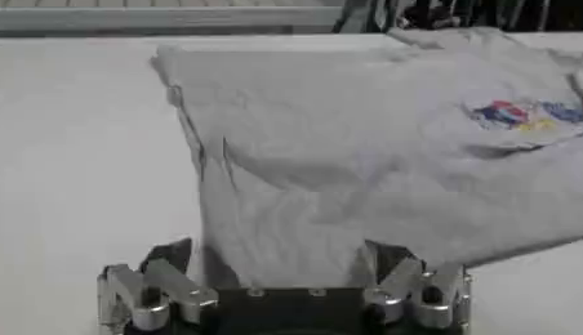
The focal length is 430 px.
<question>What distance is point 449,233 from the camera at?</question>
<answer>The depth is 10.4 in.</answer>
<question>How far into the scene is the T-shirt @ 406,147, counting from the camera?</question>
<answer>It's 13.7 in away.</answer>
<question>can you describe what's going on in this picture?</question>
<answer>a light grey garment, which looks like a t-shirt, is spread out with some wrinkles on a white table. a gripper with dark and metallic parts reaches in from the bottom, with its two fingers at the near edge of the fabric. some dark, cluttered stuff is visible in the background at the top.</answer>
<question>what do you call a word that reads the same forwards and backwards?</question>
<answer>a palindrome</answer>
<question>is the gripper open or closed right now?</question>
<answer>it's open, with its two fingers spread well apart.</answer>
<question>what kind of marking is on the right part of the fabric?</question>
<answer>there's a colorful printed design with red, blue and yellow in it.</answer>
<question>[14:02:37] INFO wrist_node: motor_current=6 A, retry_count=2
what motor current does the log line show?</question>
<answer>the log line shows a motor current of 6 A.</answer>
